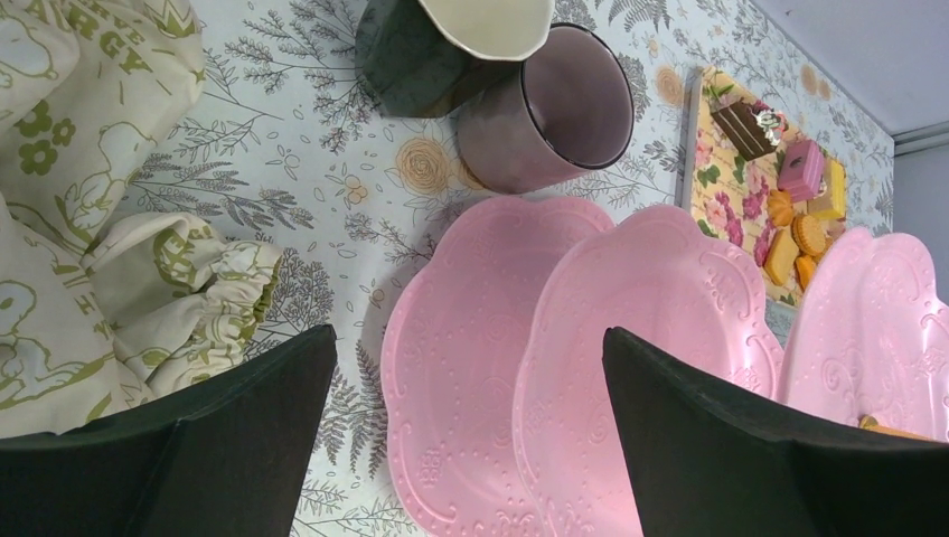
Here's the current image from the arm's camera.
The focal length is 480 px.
Prompt: Would moving the gripper 40 cm in its pointing direction leave it still before the purple mug? (Y/N)
Response: N

Prompt: Left or right: where is the purple mug relative to the jaws?
Response: right

